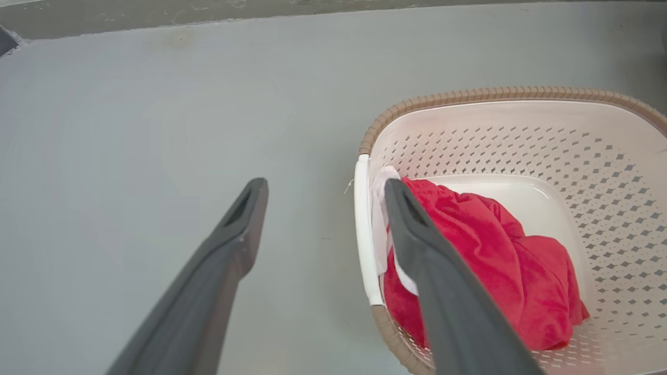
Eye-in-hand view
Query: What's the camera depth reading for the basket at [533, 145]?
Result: It's 13 inches away.
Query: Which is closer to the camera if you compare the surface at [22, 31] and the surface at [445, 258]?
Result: I'd say the surface at [445, 258].
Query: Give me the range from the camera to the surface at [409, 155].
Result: About 13 inches.
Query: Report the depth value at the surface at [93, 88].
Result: Estimated at 18 inches.
